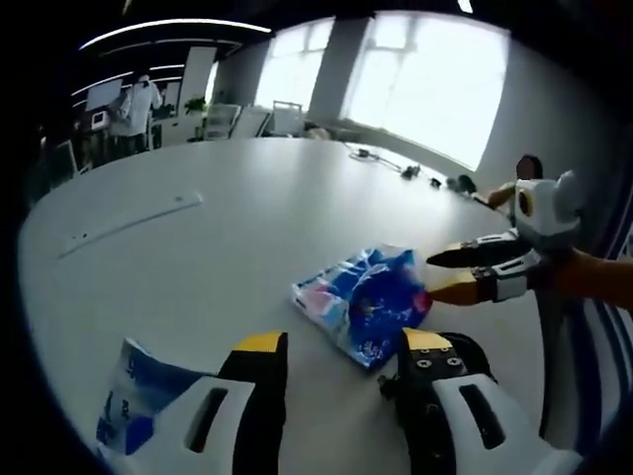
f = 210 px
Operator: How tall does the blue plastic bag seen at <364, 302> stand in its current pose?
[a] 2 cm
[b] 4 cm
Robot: b
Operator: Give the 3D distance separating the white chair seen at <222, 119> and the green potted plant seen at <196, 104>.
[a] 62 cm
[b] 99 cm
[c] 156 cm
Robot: a
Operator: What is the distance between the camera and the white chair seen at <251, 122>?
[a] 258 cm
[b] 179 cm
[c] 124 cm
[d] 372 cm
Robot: c
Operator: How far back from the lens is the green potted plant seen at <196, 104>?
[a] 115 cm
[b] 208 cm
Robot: b
